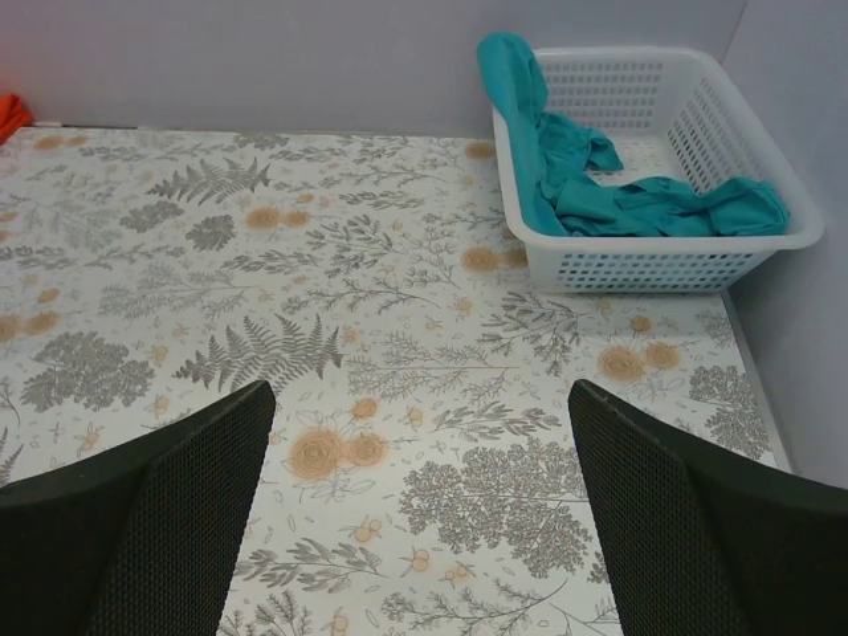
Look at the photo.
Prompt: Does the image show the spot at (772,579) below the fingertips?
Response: yes

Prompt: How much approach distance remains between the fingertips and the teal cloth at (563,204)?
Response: 359 millimeters

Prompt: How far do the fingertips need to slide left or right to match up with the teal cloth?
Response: right by 144 millimeters

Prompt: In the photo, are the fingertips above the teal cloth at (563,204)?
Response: no

